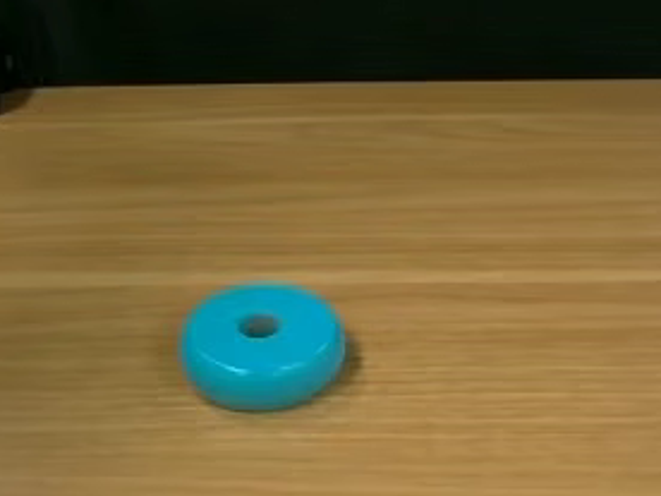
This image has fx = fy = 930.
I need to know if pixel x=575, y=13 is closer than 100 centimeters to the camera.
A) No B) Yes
B
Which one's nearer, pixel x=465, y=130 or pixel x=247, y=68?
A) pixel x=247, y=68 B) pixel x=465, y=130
B
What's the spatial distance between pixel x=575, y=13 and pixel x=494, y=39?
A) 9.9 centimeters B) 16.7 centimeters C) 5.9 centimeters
C
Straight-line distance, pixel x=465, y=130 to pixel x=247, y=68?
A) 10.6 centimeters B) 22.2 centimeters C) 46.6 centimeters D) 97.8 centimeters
B
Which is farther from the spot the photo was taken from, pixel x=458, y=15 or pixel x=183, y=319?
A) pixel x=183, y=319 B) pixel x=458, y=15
B
